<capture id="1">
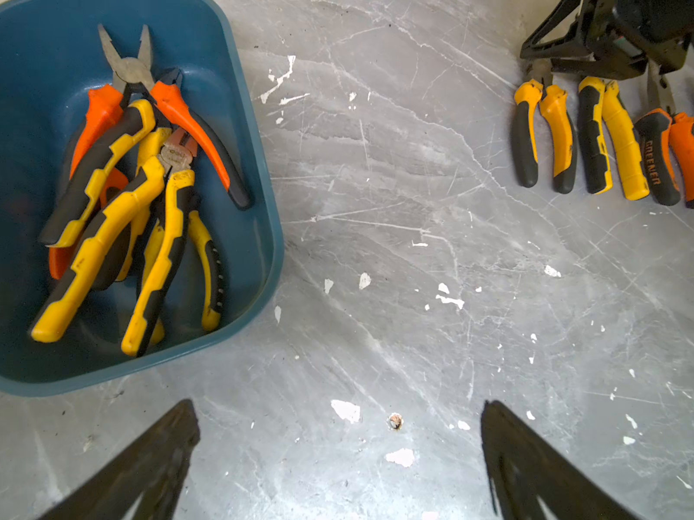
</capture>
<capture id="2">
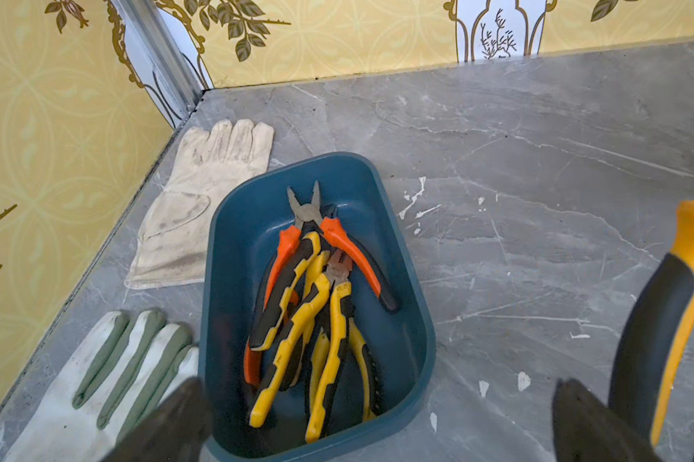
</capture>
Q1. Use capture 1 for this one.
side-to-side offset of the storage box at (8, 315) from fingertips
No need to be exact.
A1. My estimate is 0.18m left.

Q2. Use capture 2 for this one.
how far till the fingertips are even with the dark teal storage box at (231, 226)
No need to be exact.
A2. The dark teal storage box at (231, 226) is 0.28m ahead.

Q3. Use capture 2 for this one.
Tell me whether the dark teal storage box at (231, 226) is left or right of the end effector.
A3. Looks like left.

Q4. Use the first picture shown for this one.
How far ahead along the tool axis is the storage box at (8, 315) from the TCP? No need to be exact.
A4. Looks like 0.07m.

